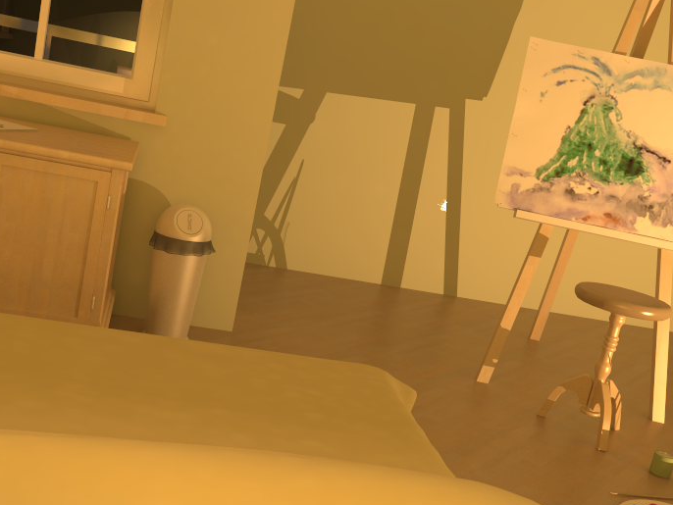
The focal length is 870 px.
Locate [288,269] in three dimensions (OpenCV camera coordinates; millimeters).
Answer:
(-280, 99, 5096)

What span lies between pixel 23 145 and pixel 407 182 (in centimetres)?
281

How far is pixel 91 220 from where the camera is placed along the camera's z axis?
2.78m

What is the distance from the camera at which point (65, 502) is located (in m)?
1.21

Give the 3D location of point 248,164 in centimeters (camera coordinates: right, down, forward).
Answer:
(-36, -36, 352)

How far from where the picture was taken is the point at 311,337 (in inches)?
150

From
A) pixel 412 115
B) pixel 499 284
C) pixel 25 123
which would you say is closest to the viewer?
pixel 25 123

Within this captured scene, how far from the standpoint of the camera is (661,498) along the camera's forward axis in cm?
286

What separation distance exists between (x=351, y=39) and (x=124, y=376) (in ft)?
11.4

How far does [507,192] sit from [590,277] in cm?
205

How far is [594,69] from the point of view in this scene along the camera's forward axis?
3.67m

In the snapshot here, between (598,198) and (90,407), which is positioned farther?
(598,198)

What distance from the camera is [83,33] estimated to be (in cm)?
344

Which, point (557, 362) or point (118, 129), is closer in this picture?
point (118, 129)

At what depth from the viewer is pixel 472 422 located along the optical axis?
10.5 ft

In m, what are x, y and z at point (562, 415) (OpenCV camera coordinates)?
(0.90, 0.65, 3.50)

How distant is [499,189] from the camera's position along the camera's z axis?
12.0 feet

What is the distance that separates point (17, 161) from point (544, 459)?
2.00 metres

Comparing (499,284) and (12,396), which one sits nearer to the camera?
(12,396)

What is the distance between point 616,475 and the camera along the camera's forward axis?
9.78ft

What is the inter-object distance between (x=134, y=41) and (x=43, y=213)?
104 cm

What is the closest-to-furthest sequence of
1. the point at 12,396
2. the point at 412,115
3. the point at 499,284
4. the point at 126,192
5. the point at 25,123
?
the point at 12,396 → the point at 25,123 → the point at 126,192 → the point at 412,115 → the point at 499,284

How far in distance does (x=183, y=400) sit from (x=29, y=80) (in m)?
2.19
